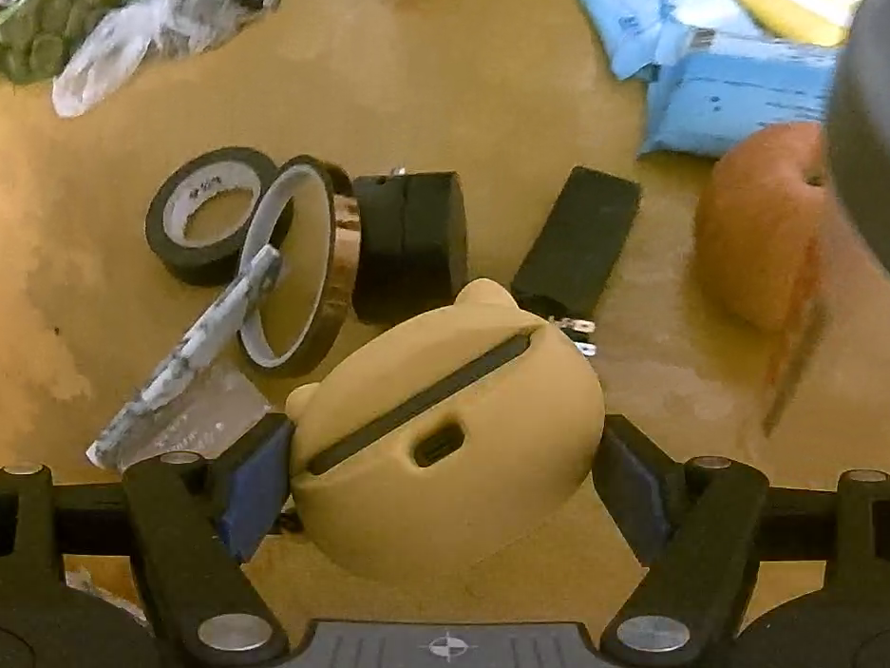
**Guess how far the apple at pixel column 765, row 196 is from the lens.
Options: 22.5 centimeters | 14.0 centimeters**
22.5 centimeters

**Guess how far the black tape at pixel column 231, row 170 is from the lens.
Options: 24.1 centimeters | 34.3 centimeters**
34.3 centimeters

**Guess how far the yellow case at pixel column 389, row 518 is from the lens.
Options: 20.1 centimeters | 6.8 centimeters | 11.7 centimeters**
11.7 centimeters

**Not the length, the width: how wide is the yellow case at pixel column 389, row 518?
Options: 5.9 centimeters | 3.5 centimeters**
5.9 centimeters

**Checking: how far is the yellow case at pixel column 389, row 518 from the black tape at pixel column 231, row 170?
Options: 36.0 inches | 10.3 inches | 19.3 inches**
10.3 inches

